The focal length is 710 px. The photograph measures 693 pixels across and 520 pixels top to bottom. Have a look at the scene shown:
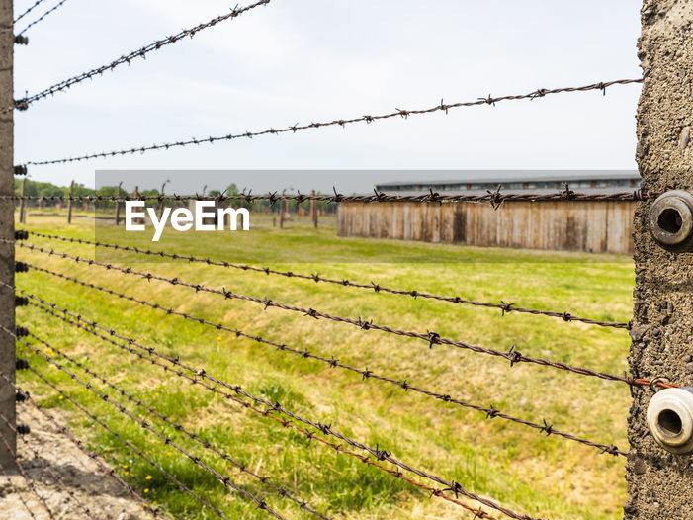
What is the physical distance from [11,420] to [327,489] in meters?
2.53

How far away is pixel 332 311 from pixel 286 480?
708 centimetres

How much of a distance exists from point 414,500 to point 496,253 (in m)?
18.7

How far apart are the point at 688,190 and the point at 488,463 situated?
6.82m

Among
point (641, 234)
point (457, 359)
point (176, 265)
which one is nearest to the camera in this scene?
point (641, 234)

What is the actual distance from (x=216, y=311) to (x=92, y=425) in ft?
24.8

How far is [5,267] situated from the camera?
4899 mm

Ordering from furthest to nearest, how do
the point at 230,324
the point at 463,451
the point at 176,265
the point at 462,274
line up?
the point at 176,265
the point at 462,274
the point at 230,324
the point at 463,451

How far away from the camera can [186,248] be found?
24.2 meters

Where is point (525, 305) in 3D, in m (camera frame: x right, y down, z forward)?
(2.97, 0.75, 12.37)

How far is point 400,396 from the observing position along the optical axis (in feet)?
32.6

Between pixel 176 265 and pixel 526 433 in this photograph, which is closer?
pixel 526 433

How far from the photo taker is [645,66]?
1715 mm

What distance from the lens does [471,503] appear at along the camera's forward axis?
6148 millimetres

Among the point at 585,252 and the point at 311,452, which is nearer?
the point at 311,452

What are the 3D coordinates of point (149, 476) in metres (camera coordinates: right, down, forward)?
(-1.54, 1.68, 5.53)

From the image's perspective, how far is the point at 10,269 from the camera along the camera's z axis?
16.2 ft

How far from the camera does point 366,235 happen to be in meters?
30.9

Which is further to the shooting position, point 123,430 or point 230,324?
point 230,324

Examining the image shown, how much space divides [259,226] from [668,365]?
36.3 m

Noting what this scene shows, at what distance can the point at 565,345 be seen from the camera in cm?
1053

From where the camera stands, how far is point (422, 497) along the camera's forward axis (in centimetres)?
599

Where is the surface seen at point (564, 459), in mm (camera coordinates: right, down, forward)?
(2338, 2143, 8110)
